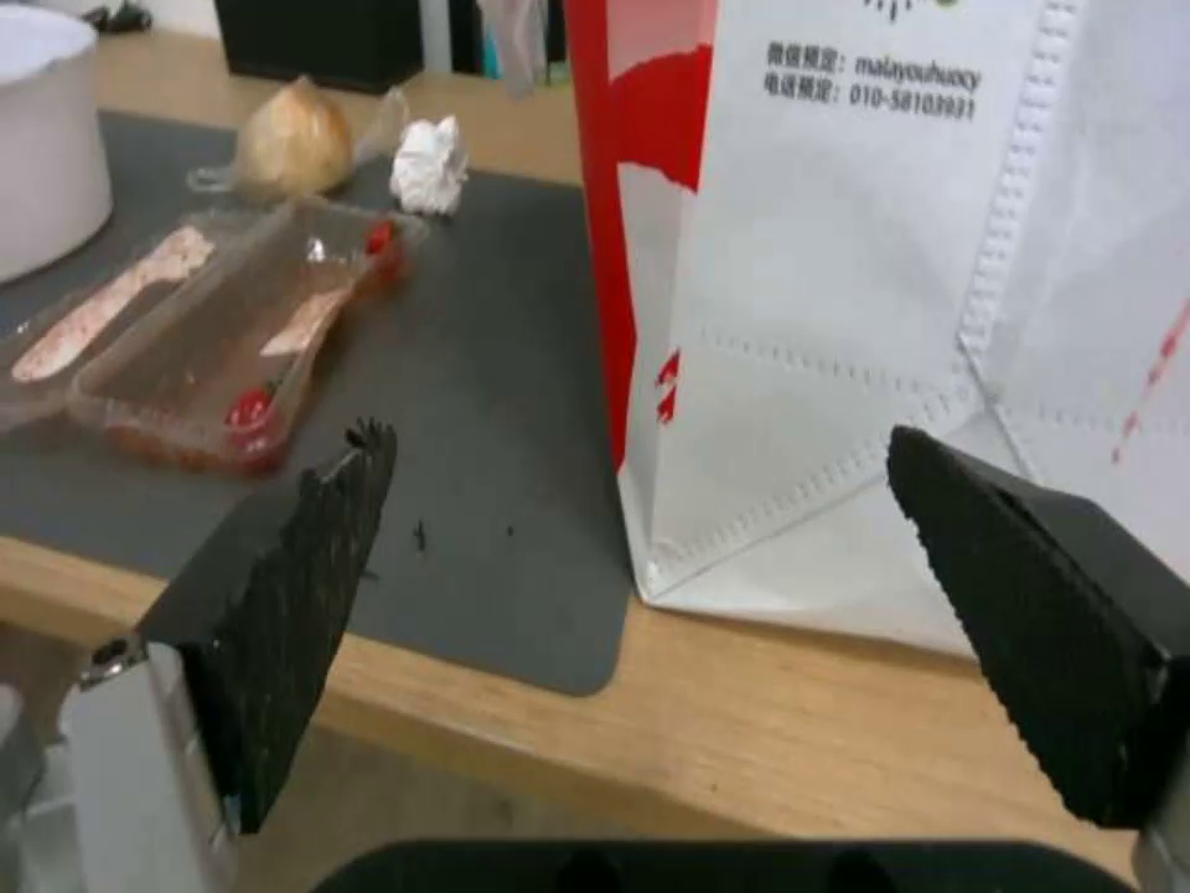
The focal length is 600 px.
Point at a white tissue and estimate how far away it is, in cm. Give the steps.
Location: (431, 159)
Endpoints: (393, 162), (466, 165)
Span in pixels = sqrt((466 - 393)^2 + (165 - 162)^2) = 73 px
Real span: about 5.9 cm
Distance from the camera = focal length * real span / span in pixels = 600 * 5.9 / 73 = 48.5 cm
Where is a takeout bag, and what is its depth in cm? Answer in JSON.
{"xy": [874, 215], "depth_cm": 18.2}
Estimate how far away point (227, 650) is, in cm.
7.4
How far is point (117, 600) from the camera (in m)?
0.251
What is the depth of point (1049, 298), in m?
0.178
